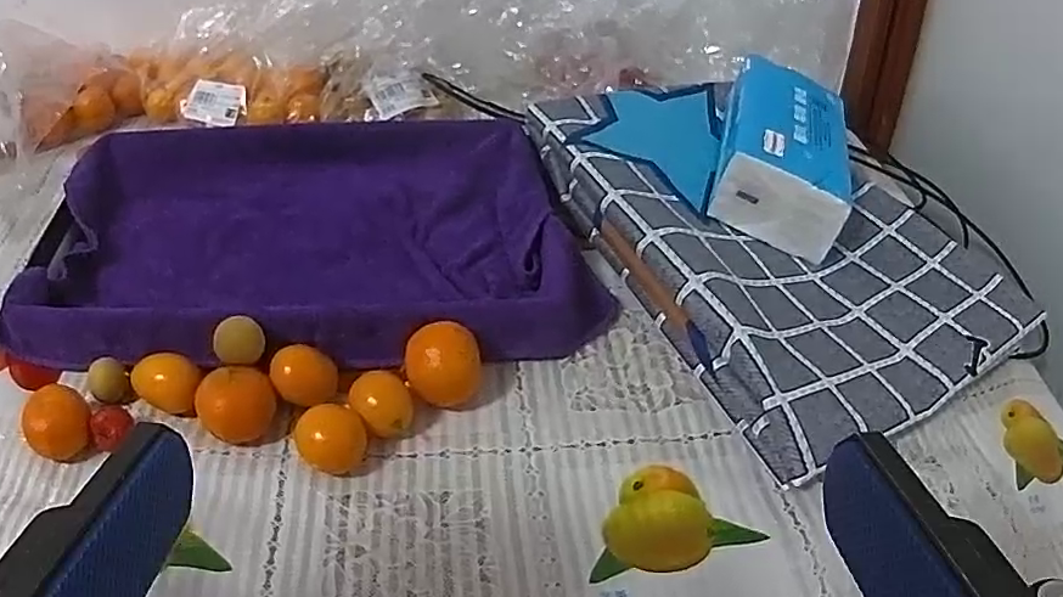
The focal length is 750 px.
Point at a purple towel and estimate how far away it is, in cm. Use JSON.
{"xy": [347, 238], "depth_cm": 48.8}
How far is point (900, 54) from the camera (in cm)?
69.6
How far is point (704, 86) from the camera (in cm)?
60.7
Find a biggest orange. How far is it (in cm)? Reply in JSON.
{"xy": [442, 354], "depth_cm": 36.9}
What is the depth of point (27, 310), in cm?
36.4
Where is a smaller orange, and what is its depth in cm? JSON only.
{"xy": [326, 435], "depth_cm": 33.4}
